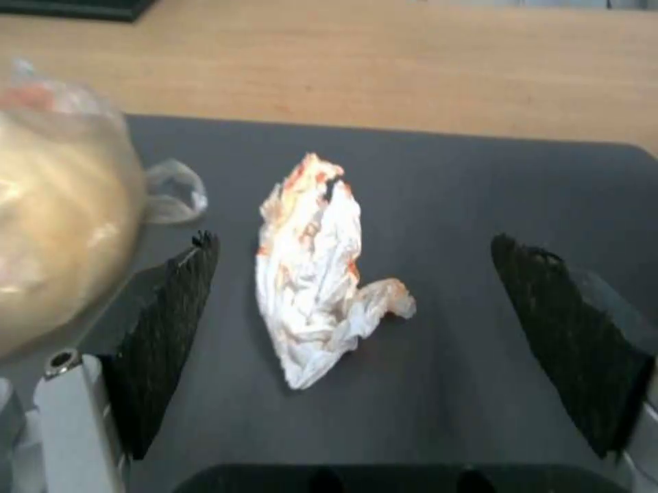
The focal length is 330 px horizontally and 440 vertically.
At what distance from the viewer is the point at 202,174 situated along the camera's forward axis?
0.650 ft

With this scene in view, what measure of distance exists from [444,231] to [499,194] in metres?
0.05

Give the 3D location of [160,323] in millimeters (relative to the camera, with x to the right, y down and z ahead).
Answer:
(-43, 15, 86)

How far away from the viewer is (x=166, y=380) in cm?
8.7

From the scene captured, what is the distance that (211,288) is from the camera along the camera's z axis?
6.12 inches

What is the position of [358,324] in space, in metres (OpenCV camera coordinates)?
(0.012, 0.023, 0.131)

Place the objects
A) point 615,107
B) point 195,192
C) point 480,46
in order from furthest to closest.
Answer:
1. point 480,46
2. point 615,107
3. point 195,192

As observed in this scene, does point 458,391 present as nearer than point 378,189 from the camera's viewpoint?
Yes

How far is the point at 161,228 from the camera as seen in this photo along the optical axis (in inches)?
6.77

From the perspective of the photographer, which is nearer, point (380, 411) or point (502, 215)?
point (380, 411)

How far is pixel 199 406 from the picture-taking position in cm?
12.6

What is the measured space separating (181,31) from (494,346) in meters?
0.34

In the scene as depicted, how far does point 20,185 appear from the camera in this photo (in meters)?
0.12

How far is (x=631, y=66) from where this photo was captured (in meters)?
0.33

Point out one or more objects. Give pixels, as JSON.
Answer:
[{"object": "clear bag", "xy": [55, 220]}]

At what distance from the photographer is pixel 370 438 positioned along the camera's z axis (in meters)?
0.12

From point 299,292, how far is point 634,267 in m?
0.18

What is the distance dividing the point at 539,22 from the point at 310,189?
39.7 cm
